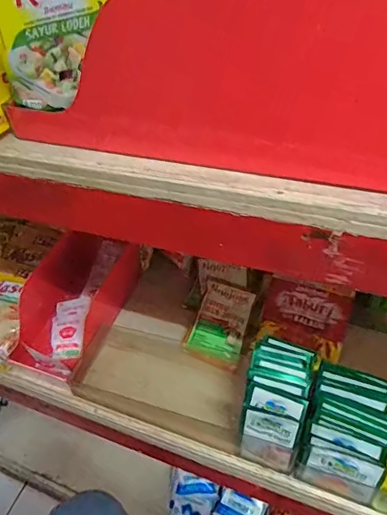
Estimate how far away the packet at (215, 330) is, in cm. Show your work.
Edges: (235, 286), (208, 359)
True size ≈ 11.7 cm
Apparent size = √((235 − 208)² + (359 − 286)²) = 78 px
Focal length ≈ 470 px
Depth = focal length × true size / apparent size = 470 × 11.7 / 78 = 70.5 cm
